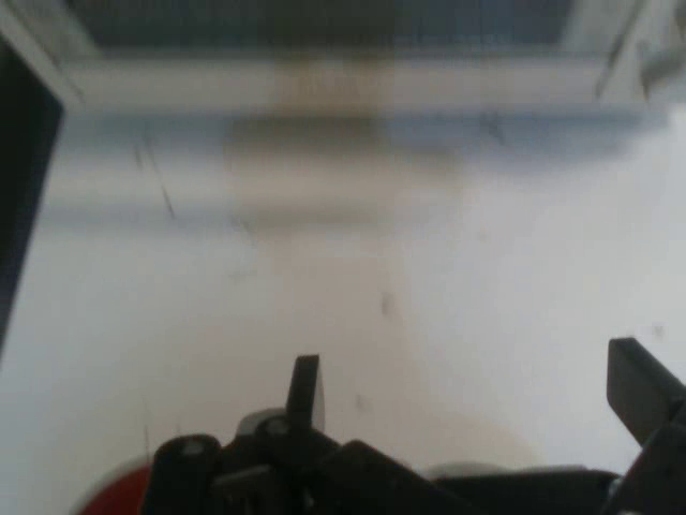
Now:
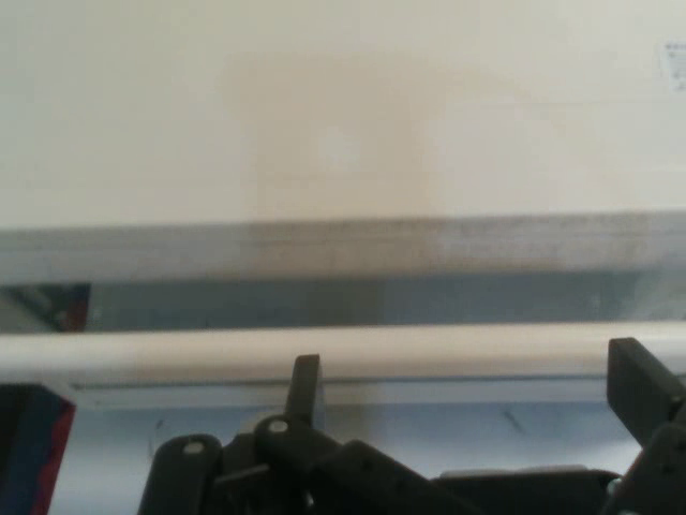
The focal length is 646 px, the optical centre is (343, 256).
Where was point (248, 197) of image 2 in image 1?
out of view
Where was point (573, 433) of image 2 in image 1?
[561, 148]
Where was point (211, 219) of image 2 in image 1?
out of view
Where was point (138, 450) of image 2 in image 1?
[122, 157]
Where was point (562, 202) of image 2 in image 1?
out of view
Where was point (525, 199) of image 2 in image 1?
out of view
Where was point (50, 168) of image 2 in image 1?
out of view
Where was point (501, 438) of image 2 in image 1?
[486, 151]
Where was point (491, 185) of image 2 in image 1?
out of view
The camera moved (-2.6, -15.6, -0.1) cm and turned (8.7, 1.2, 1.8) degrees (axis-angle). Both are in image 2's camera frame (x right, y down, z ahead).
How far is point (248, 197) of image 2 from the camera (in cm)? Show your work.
Same point in image 1: out of view, so can't triangulate
Estimated depth: about 28.4 cm
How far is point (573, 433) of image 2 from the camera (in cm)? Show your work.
Same point in image 1: (561, 148)
Lens distortion: small
With the camera's turn undone = (561, 148) rotated by (-8.7, -1.2, -1.8) degrees = (541, 241)
Disparity in y = 241 - 433 = -192 px
Pixels from centre = 241 - 256 = -15 px
Depth = (focal length * move down - pixels from centre * move ahead) / disparity = (646 * (-15.6) - (-15) * (-0.1)) / (-192) = (-10077.6 - 1.5) / (-192) = -10079.1 / (-192) = 52.5 cm
